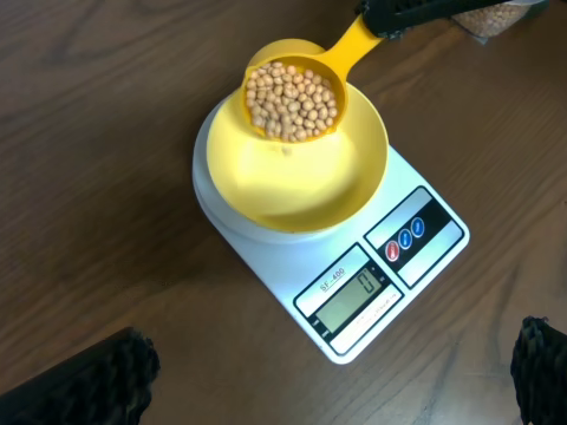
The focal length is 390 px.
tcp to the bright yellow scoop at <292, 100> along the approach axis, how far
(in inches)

6.5 in

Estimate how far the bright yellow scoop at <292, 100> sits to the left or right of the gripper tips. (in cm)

left by 2.5 cm

